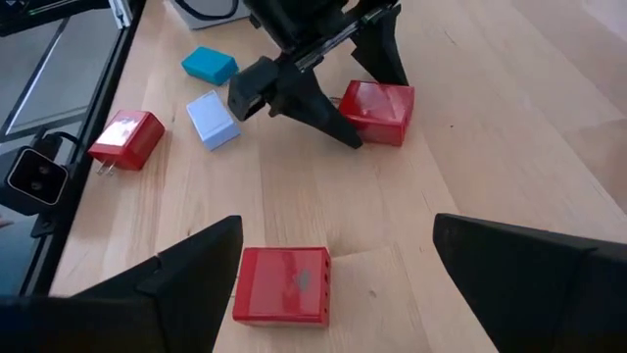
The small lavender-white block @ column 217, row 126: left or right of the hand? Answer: left
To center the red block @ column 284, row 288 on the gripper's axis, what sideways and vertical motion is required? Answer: 1.1 in left; 3.0 in down
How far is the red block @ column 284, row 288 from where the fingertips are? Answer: 4.0 in
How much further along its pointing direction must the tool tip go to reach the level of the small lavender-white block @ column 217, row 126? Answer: 8.0 in
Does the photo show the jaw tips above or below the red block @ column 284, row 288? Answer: above
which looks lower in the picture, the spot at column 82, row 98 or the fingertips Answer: the fingertips
